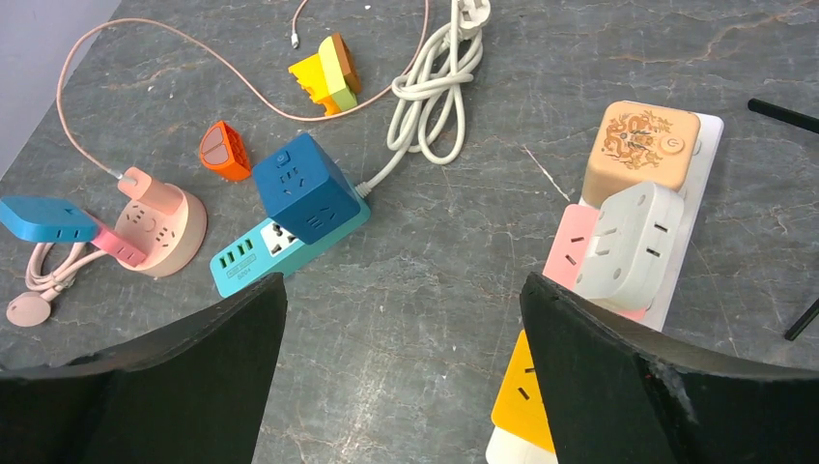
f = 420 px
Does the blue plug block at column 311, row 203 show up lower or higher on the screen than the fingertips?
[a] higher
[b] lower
a
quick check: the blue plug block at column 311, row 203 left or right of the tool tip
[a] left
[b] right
a
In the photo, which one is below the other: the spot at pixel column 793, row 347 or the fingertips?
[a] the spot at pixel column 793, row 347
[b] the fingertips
a
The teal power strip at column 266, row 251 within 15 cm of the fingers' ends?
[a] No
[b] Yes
a
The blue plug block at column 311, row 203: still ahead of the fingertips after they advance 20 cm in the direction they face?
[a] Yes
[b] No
b
